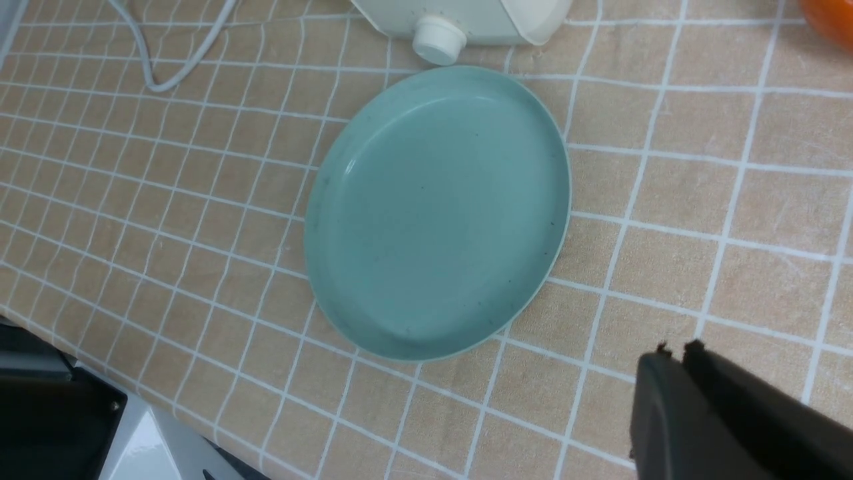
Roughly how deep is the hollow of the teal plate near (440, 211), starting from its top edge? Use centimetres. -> 1.6
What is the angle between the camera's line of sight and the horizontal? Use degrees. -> 56
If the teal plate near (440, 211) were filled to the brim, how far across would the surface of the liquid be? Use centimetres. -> 17.9
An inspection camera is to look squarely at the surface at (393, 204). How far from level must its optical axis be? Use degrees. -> 89
